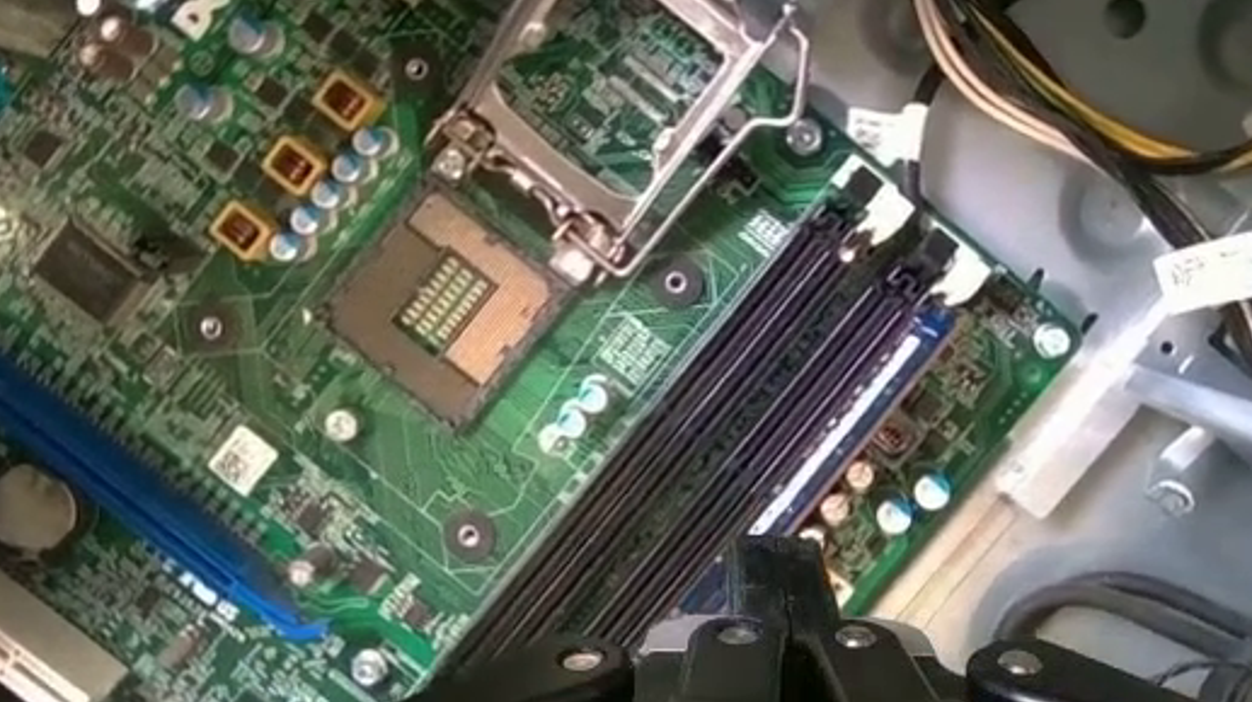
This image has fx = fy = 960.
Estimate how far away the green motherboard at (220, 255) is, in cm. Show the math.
Physical size ≈ 15.7 cm
Endpoints: (15, 84), (549, 529)
Apparent size = √((549 − 15)² + (529 − 84)²) = 695 px
Depth = focal length × physical size ÷ apparent size = 960 × 15.7 ÷ 695 = 21.7 cm
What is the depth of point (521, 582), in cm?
21.3
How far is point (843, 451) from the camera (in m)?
0.190
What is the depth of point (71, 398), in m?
0.217
